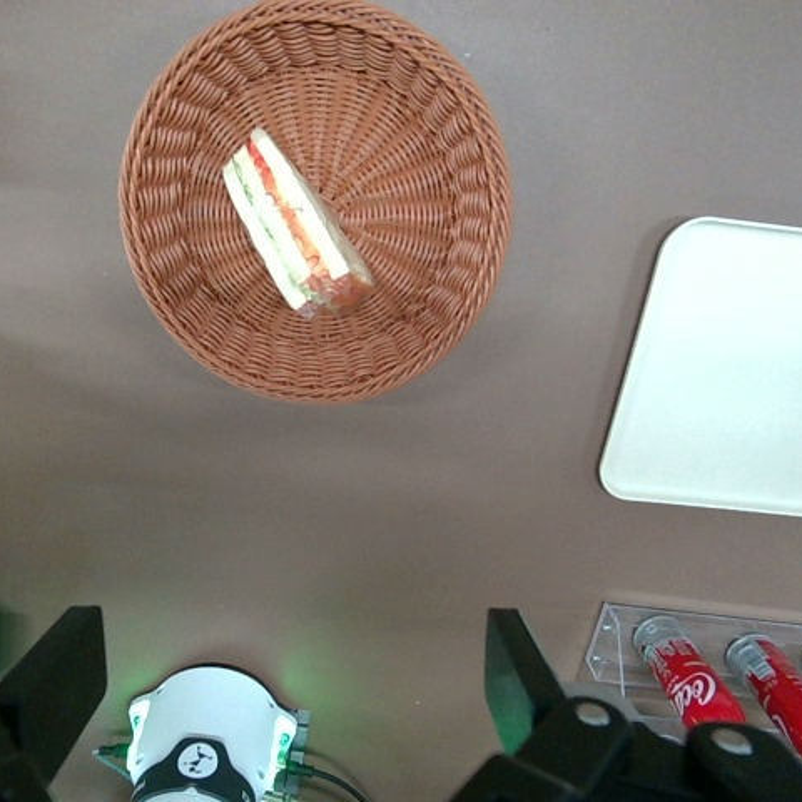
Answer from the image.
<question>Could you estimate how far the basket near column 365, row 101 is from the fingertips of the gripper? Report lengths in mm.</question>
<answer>~434 mm</answer>
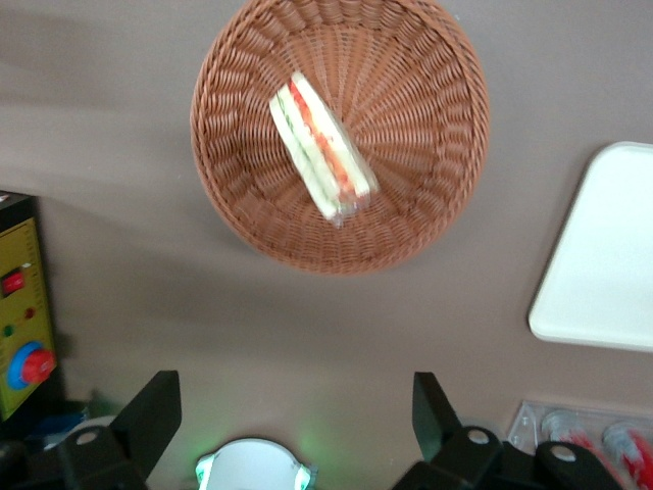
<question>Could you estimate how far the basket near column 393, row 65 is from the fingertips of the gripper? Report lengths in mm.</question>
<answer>~341 mm</answer>
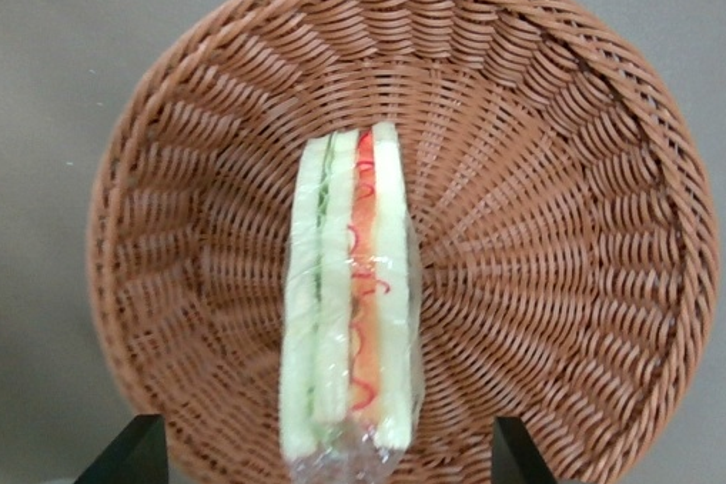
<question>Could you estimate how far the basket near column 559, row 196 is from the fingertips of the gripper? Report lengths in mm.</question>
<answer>~178 mm</answer>
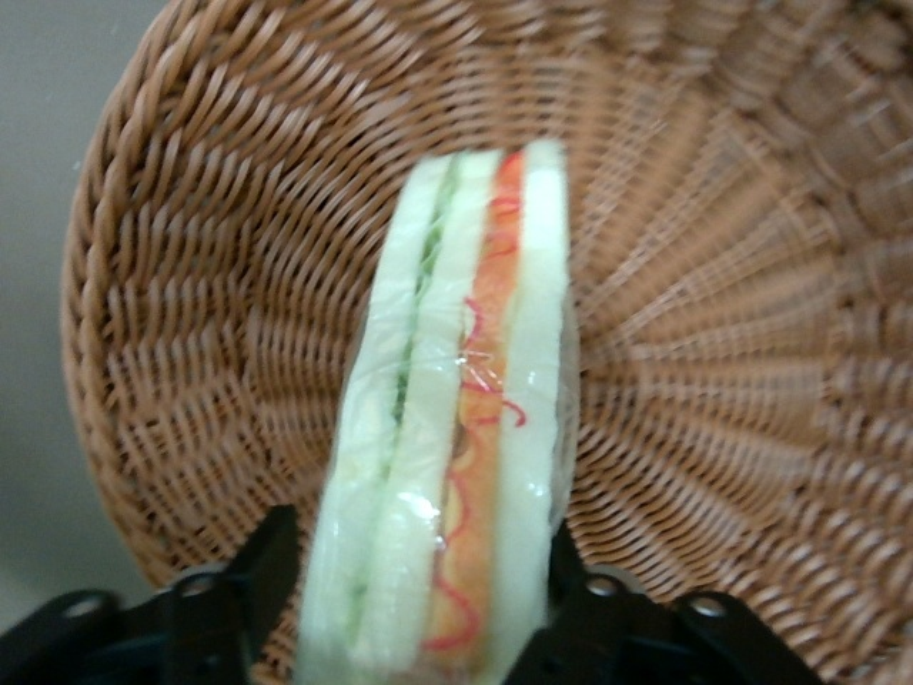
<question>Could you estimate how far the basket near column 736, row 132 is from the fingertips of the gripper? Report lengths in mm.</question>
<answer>~157 mm</answer>
